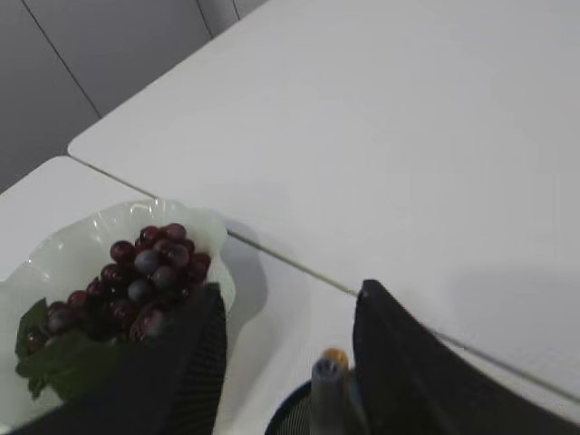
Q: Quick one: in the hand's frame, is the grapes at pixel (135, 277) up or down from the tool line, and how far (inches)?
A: Down by 5.1 in.
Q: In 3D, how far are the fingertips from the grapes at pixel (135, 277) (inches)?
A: 10.5 in.
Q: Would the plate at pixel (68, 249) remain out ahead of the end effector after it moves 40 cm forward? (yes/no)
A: No.
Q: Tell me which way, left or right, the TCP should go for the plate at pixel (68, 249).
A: Left.
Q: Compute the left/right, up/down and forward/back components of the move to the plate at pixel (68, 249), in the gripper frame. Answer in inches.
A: Left by 8.0 in; down by 5.7 in; forward by 10.8 in.
